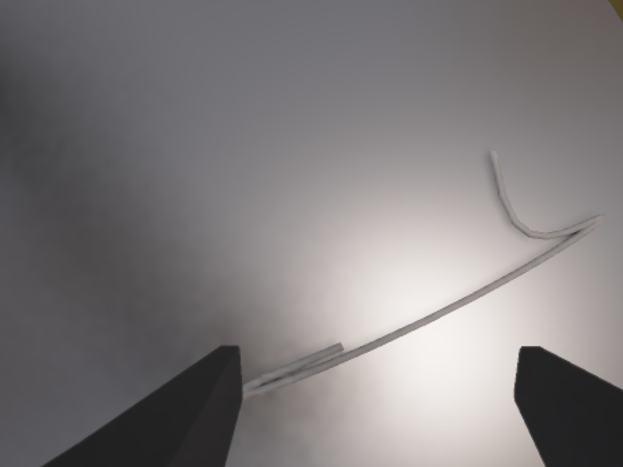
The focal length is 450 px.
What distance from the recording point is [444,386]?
0.175m

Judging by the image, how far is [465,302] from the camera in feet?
0.584

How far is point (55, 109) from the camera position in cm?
17.8

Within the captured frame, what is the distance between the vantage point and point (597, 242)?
0.626 ft

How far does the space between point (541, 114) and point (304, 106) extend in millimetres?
108

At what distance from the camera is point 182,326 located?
170 mm

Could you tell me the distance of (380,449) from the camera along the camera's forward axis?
0.170 m

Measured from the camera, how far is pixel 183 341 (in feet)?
0.555

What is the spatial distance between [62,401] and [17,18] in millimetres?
145

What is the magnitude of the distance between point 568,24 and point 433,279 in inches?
5.59

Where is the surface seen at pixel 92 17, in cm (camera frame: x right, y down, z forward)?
(-8.6, -8.5, 18.4)

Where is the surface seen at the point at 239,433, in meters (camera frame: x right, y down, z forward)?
(-0.026, 0.074, 0.166)

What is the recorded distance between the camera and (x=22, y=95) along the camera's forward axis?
17.7 centimetres

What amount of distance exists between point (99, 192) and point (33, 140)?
0.031 meters

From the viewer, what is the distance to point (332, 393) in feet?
0.562

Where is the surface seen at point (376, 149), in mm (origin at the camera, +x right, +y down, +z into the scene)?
(28, -36, 187)
